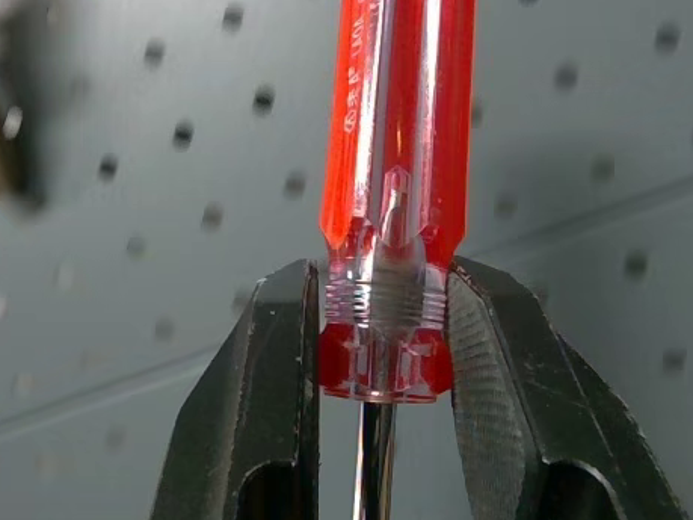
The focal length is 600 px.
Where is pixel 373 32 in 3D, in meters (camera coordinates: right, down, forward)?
(0.005, -0.038, 0.098)

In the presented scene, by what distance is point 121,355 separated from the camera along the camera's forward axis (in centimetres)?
18.1

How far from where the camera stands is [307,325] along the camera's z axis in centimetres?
7.9

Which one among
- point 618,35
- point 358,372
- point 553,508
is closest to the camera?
point 553,508

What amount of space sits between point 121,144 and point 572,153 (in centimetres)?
13.1

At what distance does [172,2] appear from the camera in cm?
17.4

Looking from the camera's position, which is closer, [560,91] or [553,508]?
[553,508]

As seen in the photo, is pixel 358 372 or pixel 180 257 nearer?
pixel 358 372

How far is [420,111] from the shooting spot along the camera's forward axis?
9.5cm

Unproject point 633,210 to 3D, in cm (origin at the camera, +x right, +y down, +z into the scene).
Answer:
(7.5, -1.3, 15.8)

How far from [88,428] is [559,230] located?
15.2 centimetres

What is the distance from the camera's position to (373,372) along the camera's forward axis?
0.300 ft

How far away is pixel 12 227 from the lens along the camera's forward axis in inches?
7.28

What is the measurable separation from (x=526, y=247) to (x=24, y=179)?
0.154 m

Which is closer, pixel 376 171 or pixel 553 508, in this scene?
pixel 553 508

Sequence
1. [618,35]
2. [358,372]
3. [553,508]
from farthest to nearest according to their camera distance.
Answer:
[618,35] > [358,372] > [553,508]

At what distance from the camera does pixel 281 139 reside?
0.170 meters

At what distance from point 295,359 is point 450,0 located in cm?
6.6

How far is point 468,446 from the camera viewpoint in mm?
82

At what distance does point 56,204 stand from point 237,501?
154 mm

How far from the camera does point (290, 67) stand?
169 millimetres

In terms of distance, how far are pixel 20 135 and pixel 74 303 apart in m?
0.057

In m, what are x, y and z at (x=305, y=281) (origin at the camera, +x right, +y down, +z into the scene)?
(-0.006, 0.003, 0.089)
